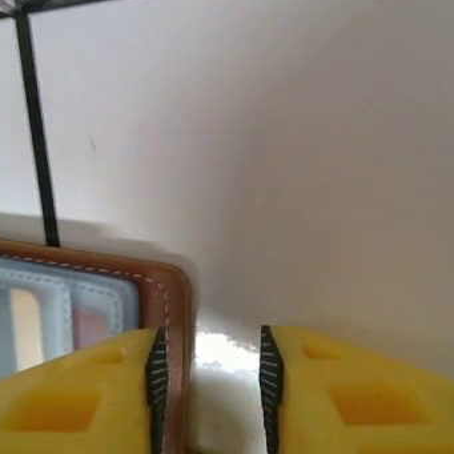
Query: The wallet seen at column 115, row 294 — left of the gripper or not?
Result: Yes.
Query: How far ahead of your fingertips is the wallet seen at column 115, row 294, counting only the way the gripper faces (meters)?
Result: About 0.015m.
